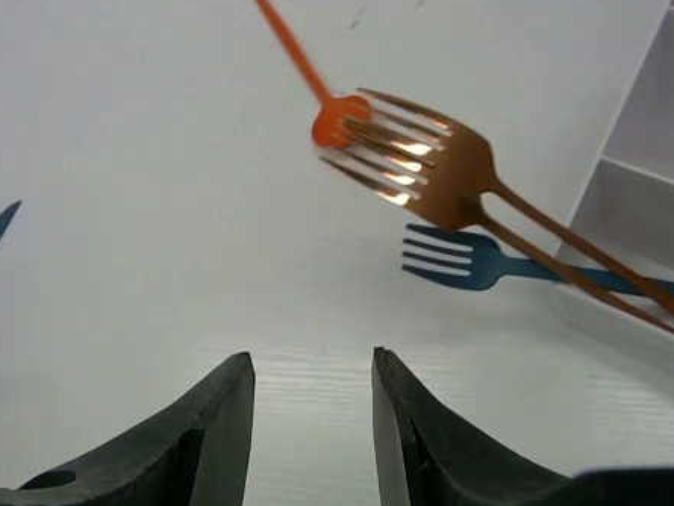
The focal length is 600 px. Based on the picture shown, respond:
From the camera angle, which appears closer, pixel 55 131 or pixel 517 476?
pixel 517 476

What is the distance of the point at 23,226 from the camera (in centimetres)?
46.0

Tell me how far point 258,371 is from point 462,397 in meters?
0.12

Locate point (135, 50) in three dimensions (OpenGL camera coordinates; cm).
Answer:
(-15.7, 15.7, -47.3)

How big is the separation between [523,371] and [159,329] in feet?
0.74

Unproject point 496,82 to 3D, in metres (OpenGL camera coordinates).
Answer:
(0.092, 0.099, -0.353)

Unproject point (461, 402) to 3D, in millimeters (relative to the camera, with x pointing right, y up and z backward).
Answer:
(64, -77, -305)

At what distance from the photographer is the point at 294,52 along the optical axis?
0.41 meters

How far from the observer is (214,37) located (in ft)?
1.46

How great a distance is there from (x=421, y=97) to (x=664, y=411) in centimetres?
21.7

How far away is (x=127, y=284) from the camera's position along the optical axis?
406 mm

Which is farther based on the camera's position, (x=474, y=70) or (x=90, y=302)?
(x=90, y=302)

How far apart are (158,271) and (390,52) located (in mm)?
208

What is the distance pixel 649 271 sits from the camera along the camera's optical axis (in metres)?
0.29

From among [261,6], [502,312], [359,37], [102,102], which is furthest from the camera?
[102,102]

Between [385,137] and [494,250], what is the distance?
0.206 ft

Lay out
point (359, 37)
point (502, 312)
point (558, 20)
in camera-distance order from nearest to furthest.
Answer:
1. point (502, 312)
2. point (558, 20)
3. point (359, 37)

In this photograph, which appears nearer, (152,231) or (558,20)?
(558,20)

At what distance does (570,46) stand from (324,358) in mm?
224

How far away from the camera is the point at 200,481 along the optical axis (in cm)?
8.4

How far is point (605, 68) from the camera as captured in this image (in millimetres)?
332

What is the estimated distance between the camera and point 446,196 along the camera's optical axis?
21.5cm

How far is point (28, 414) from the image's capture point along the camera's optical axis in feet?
1.32
